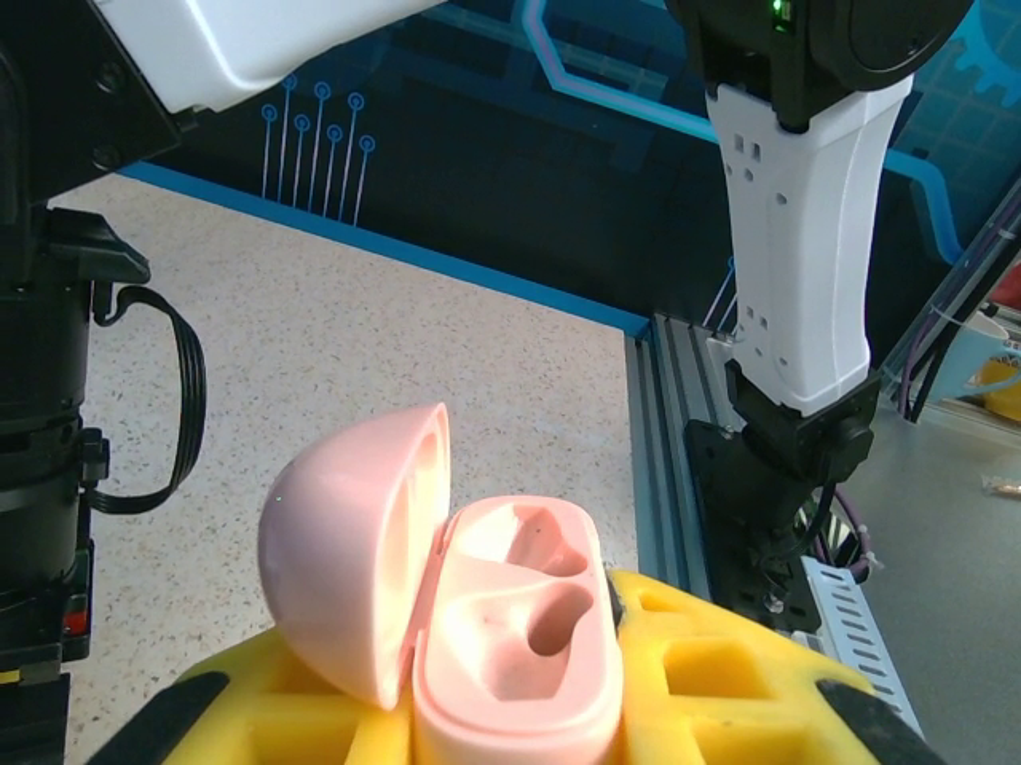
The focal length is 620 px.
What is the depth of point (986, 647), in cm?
43.4
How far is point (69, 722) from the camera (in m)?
0.251
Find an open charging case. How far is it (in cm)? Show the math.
Pixel: (519, 638)
Edge pixels: (279, 629), (602, 567)
Size in pixels = sqrt((602 - 279)^2 + (629 - 567)^2) = 329 px
True size ≈ 3.4 cm
Distance from the camera = focal length * true size / size in pixels = 620 * 3.4 / 329 = 6.4 cm
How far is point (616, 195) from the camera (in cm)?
67.0
